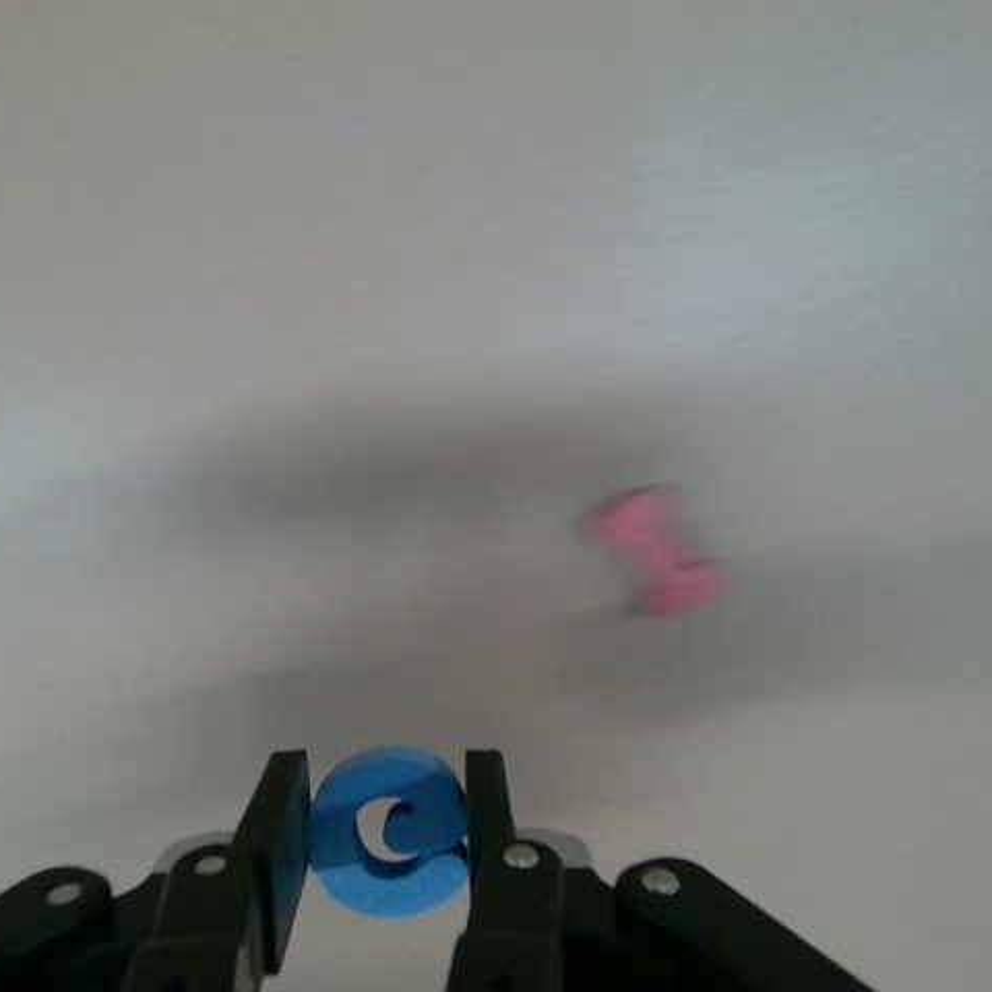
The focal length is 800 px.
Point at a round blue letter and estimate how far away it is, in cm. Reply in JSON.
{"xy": [387, 833], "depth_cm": 14.7}
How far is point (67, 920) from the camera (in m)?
0.102
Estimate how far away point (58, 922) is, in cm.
10.2
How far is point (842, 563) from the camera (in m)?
0.195
